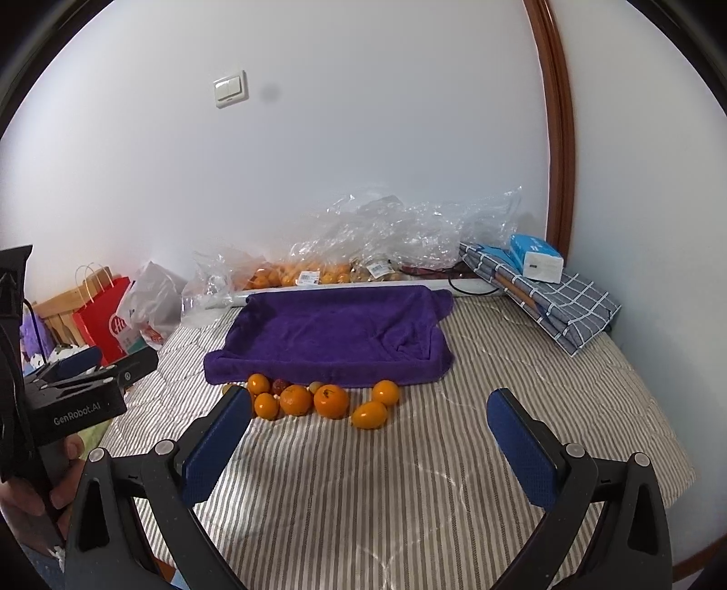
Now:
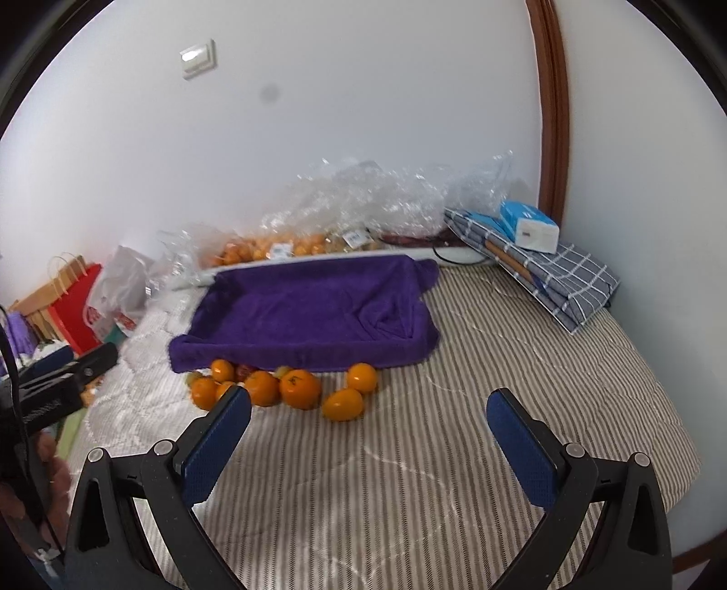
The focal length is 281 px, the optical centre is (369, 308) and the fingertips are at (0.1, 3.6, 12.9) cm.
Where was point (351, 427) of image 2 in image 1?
[376, 434]
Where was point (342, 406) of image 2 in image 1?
[368, 416]
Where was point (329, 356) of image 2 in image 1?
[356, 374]
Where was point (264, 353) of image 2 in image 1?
[297, 370]
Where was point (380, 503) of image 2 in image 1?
[400, 497]
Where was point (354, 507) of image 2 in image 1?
[377, 500]
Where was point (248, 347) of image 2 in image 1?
[282, 364]
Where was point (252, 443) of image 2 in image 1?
[287, 446]
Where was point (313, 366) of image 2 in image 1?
[342, 383]
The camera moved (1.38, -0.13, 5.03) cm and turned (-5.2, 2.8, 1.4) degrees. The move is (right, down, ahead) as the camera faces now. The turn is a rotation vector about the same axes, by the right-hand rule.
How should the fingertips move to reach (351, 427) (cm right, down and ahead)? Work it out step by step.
Match in image 1: (376, 434)
Lens distortion: too large to triangulate
Depth by eye ≈ 26.4 cm
Right of the camera ≈ -1.7 cm
Down from the camera ≈ 12.0 cm
Offset = (right, down, depth) − fingertips = (-1.7, 12.0, 26.4) − (0.1, 3.6, 12.9) = (-1.8, 8.4, 13.5) cm
Would the fingertips close on that exact spot? no
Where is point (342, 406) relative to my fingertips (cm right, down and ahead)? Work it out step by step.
Match in image 1: (368, 416)
Lens distortion: too large to triangulate
Depth by eye ≈ 26.0 cm
Right of the camera ≈ -2.6 cm
Down from the camera ≈ 9.5 cm
Offset = (right, down, depth) − fingertips = (-2.6, 9.5, 26.0) − (0.1, 3.6, 12.9) = (-2.7, 5.9, 13.1) cm
Would the fingertips close on that exact spot? no
